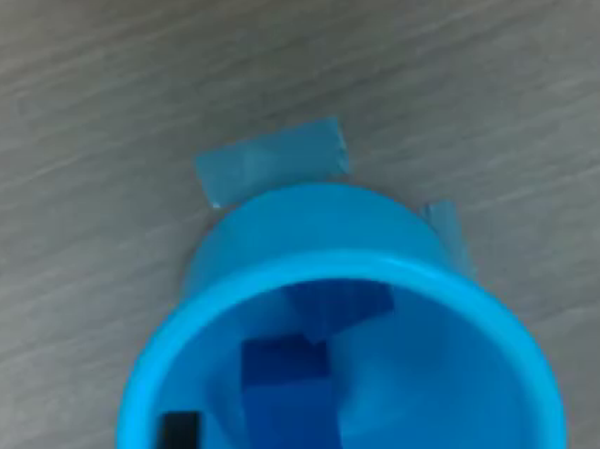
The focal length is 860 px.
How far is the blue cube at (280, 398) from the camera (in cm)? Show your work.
True size: about 2.6 cm
Opposite edges: (243, 403), (335, 391)
Size in the image = sqrt((335 - 243)^2 + (403 - 391)^2) = 93 px
Distance = focal length * true size / size in the image = 860 * 2.6 / 93 = 24.0 cm
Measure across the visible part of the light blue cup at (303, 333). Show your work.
True size: about 8.0 cm
Opposite edges: (156, 333), (527, 333)
Size in the image = 527 - 156 = 371 px
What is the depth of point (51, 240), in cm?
26.3
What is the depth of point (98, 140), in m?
0.25
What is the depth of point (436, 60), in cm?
24.4
